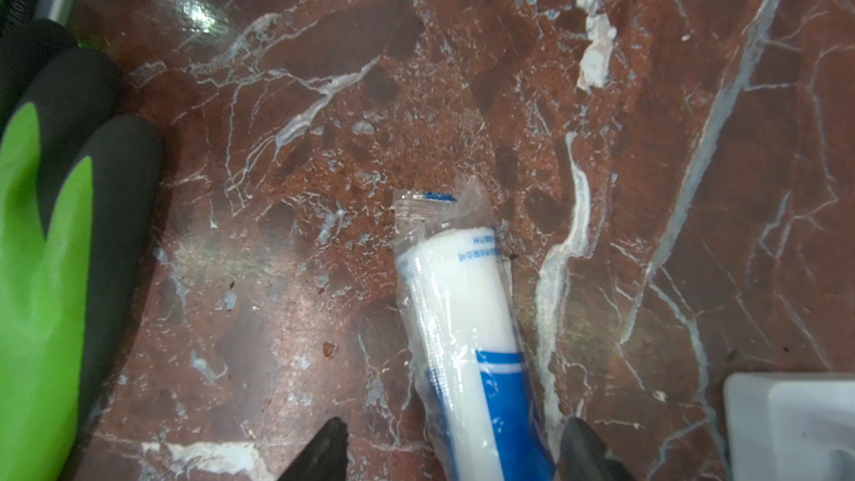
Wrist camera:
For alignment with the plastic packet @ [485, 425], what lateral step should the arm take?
11 millimeters right
